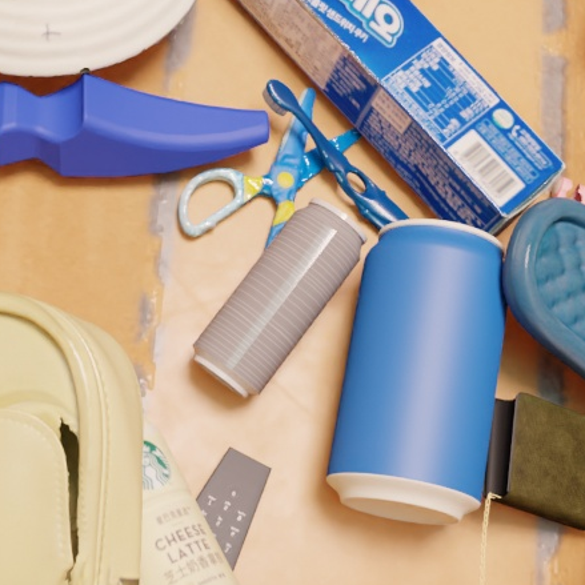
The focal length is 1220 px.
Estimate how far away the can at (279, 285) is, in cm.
64.7
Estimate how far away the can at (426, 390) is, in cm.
63.7
